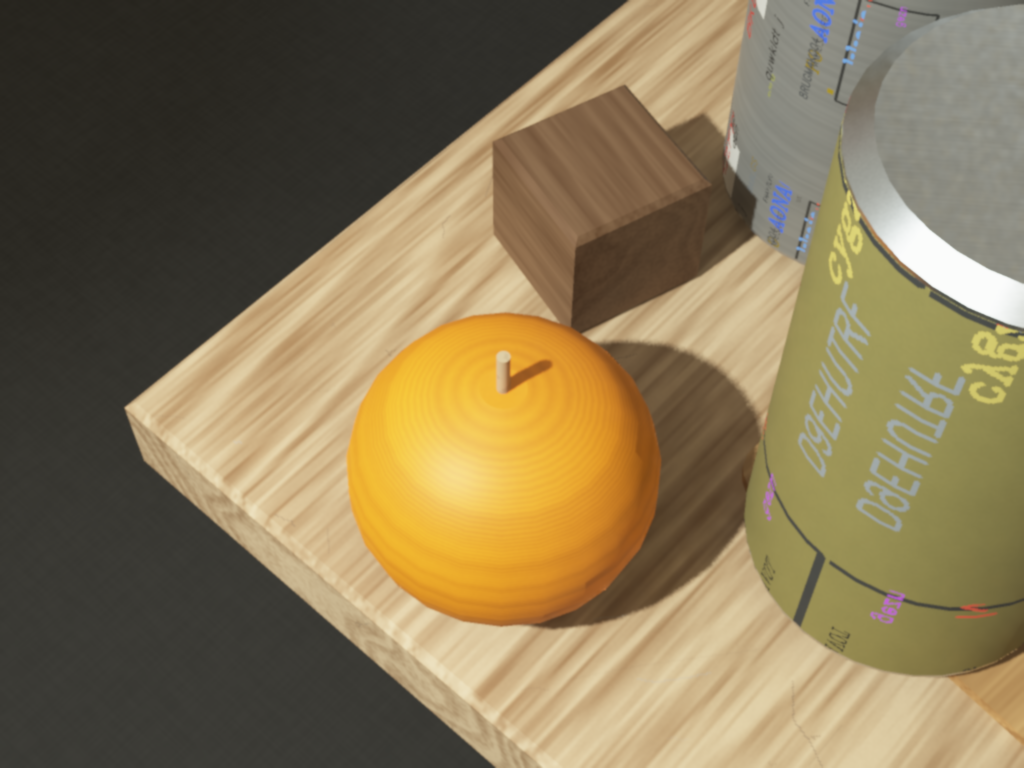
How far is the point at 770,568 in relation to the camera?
0.310 metres

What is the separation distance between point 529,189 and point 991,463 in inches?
5.31

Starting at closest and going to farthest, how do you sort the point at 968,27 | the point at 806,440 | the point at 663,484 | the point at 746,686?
the point at 968,27 → the point at 806,440 → the point at 746,686 → the point at 663,484

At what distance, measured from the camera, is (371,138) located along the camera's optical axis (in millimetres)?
1454

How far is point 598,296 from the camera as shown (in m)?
0.352

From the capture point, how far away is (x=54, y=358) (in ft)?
4.309

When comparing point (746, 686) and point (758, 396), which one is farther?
point (758, 396)

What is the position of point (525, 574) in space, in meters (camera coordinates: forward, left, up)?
(0.283, -0.002, -0.035)

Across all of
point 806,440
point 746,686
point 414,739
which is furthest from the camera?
point 414,739

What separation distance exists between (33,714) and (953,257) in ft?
3.416

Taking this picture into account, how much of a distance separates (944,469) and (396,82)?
1.298 meters

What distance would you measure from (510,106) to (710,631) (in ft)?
0.503

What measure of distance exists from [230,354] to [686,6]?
16.1cm

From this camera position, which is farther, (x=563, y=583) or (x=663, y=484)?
(x=663, y=484)

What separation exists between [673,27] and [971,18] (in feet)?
0.601

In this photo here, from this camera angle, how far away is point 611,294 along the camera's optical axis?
35.5 centimetres

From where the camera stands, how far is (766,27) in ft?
1.080

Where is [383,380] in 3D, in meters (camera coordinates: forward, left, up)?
(0.297, 0.025, 0.001)

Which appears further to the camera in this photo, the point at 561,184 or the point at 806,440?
the point at 561,184

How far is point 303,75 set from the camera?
1.500 metres

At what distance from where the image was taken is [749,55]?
1.127 feet

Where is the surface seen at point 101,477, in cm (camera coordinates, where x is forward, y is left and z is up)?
(124.9, 33.0, -7.5)

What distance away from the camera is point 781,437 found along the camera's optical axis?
284mm
